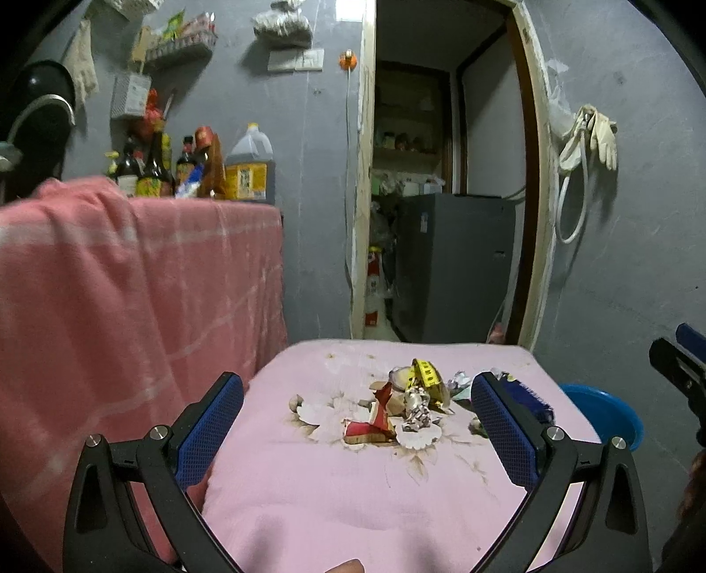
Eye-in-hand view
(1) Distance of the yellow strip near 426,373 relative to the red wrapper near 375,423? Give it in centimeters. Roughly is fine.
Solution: Best guess: 10 centimeters.
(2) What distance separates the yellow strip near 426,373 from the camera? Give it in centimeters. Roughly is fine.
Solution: Looks like 31 centimeters.
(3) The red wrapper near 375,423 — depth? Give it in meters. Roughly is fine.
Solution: The depth is 0.24 meters.
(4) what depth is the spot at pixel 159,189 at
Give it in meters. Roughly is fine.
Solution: Looks like 0.50 meters.
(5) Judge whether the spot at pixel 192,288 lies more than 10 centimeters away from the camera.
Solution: yes
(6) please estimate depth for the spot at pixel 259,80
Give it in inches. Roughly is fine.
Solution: About 23 inches.
